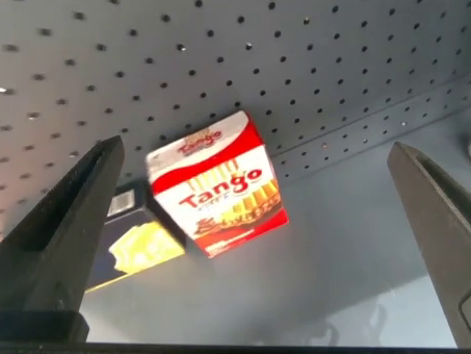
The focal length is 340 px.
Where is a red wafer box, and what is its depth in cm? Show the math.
Pixel: (213, 181)
Opposite edges: (166, 212), (271, 163)
Apparent span = √((271 − 166)² + (212 − 163)²) = 116 px
Physical span ≈ 10.1 cm
Depth = focal length × physical span ÷ apparent span = 340 × 10.1 ÷ 116 = 29.6 cm
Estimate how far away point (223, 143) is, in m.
0.283
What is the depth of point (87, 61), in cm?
24.1
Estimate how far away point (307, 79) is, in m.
0.306
